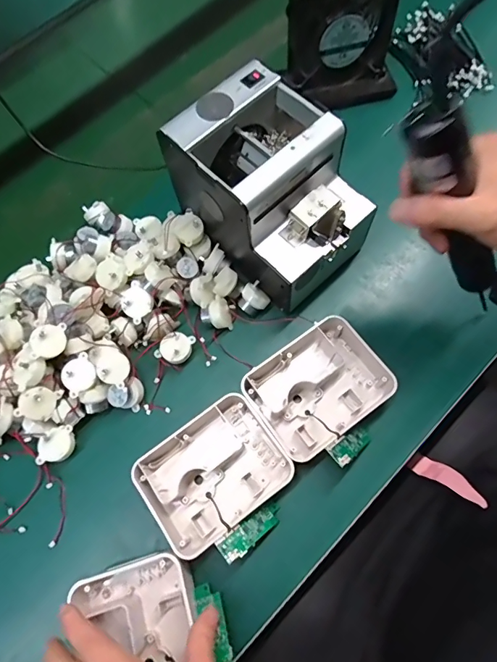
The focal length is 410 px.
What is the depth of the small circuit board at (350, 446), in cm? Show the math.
Opposite edges: (332, 459), (366, 433)
Real size ≈ 4.1 cm
Size in pixels = √((366 - 332)² + (459 - 433)²) = 43 px
Depth = focal length × real size / size in pixels = 410 × 4.1 / 43 = 39.1 cm
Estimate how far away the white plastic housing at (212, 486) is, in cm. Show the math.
Opposite edges: (154, 518), (271, 433)
Real size ≈ 14.0 cm
Size in pixels = √((271 - 154)² + (518 - 433)²) = 145 px
Depth = focal length × real size / size in pixels = 410 × 14.0 / 145 = 39.6 cm
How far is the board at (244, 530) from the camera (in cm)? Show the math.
Opposite edges: (222, 556), (278, 508)
Real size ≈ 6.7 cm
Size in pixels = √((278 - 222)² + (556 - 508)²) = 74 px
Depth = focal length × real size / size in pixels = 410 × 6.7 / 74 = 37.1 cm
